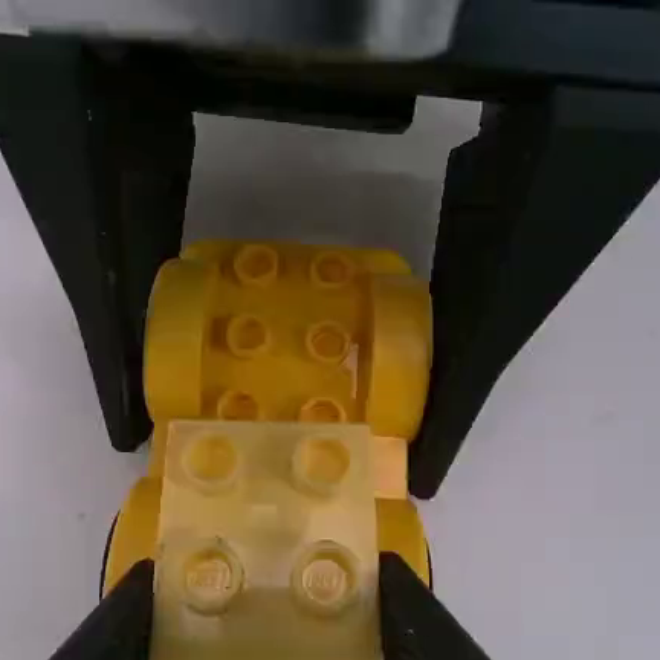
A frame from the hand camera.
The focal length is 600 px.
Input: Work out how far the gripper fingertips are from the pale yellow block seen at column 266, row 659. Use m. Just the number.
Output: 0.017
